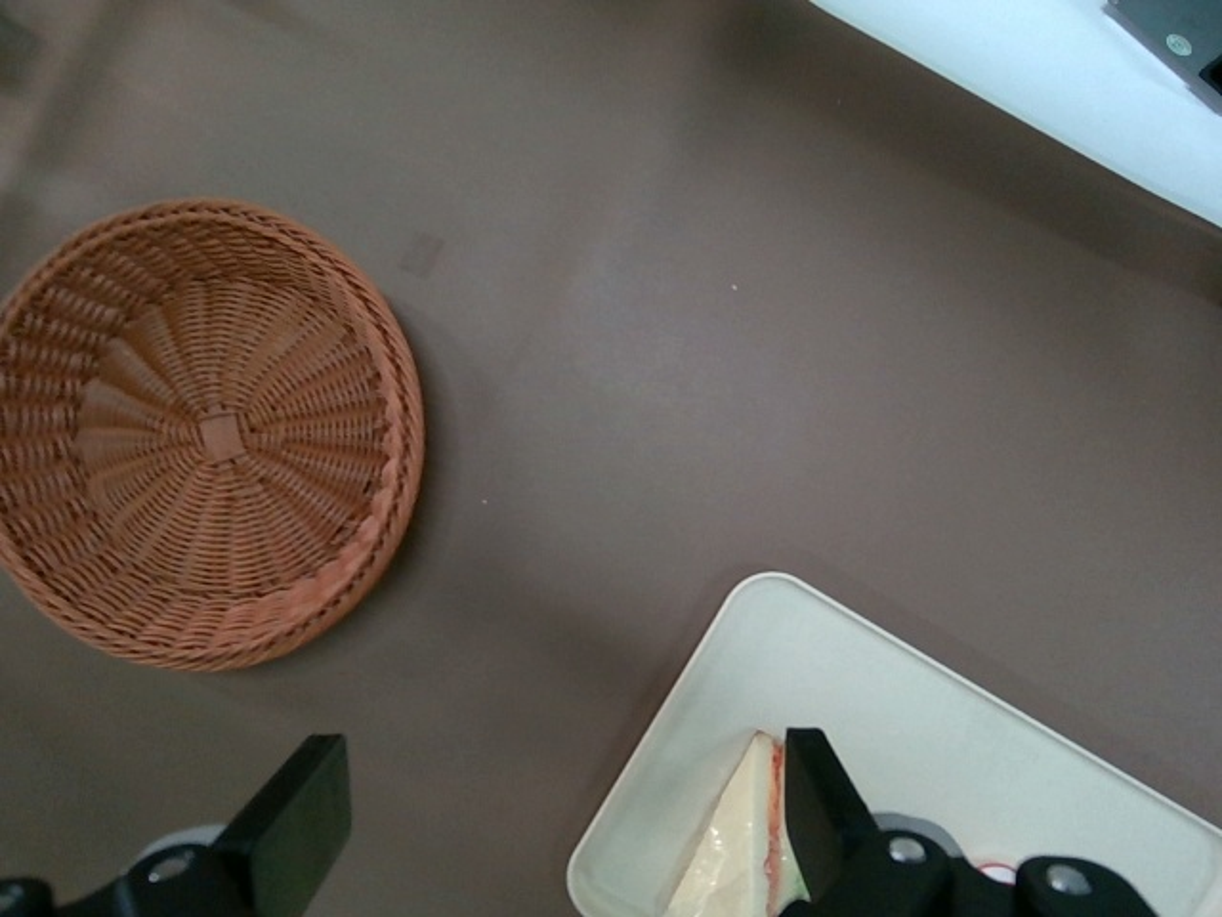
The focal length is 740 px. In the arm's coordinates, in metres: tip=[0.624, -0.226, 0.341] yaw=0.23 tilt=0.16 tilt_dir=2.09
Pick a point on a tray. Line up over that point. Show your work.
Tray: at (917, 711)
Where the gripper would land: (619, 539)
Gap right in the image ≈ 0.198 m
Gap up in the image ≈ -0.116 m
Image right, in the arm's axes = (cos(yaw), sin(yaw)) = (cos(0.23), sin(0.23)) = (0.974, 0.228)
Image up, in the arm's axes = (-sin(yaw), cos(yaw)) = (-0.228, 0.974)
Move = gap right * image right + gap up * image up = 0.198 * (0.974, 0.228) + (-0.116) * (-0.228, 0.974) = (0.219, -0.068) m
Target = tip + move = (0.624, -0.226) + (0.219, -0.068) = (0.843, -0.294) m
Distance to move = sqrt(0.219^2 + (-0.068)^2) = 0.229 m
Lined up to begin with (within 0.02 m)? 0.229 >= 0.02, so no
